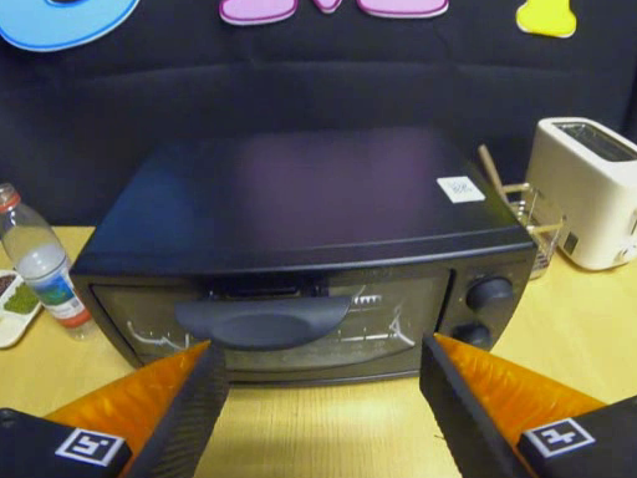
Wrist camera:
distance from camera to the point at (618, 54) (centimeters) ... 57.6
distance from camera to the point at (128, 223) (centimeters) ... 27.0
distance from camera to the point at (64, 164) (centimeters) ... 63.1
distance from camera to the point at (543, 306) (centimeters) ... 38.8
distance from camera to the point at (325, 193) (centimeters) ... 29.8
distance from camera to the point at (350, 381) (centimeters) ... 32.6
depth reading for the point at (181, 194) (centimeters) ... 30.4
